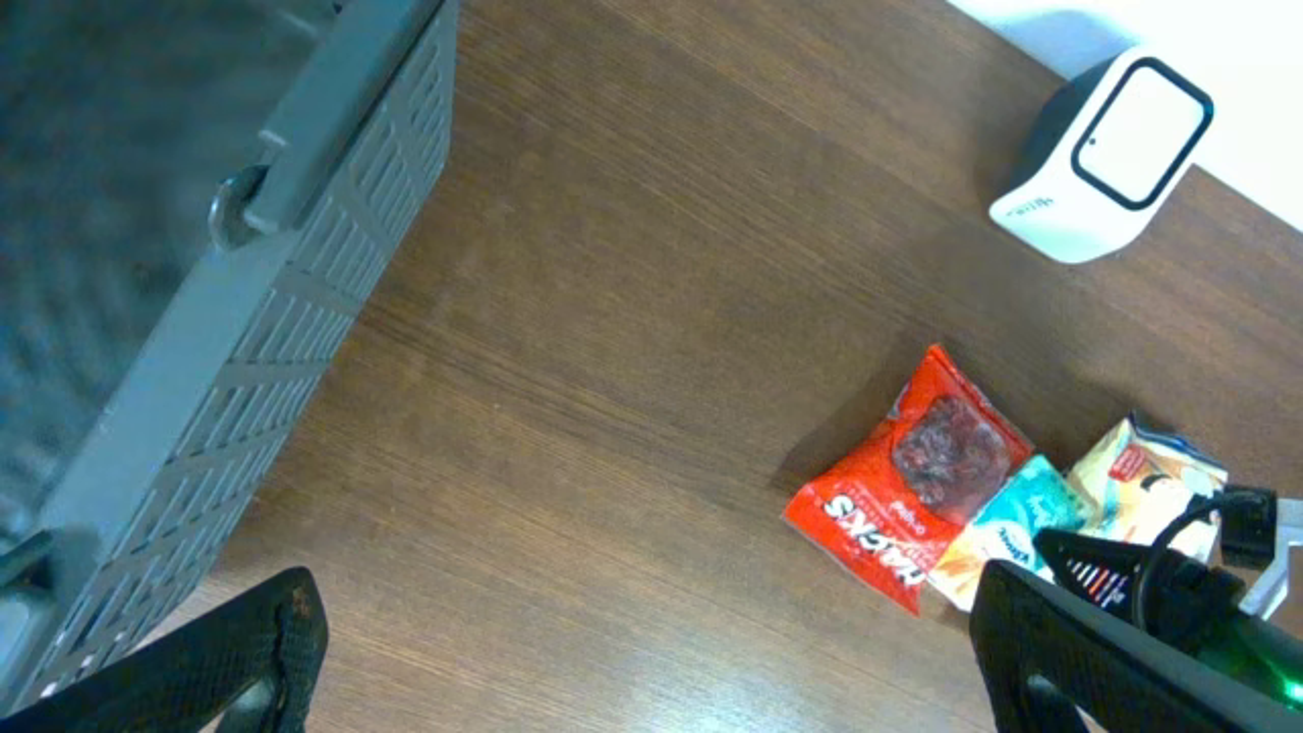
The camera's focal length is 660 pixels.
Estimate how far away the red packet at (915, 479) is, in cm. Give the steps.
True size ≈ 15.6 cm
Opposite edges: (847, 566), (983, 396)
Size in the image = sqrt((983 - 847)^2 + (566 - 396)^2) = 218 px
Depth = focal length * true size / size in the image = 660 * 15.6 / 218 = 47.2 cm
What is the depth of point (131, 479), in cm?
14.8
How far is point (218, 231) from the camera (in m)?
0.150
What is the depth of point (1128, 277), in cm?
53.5
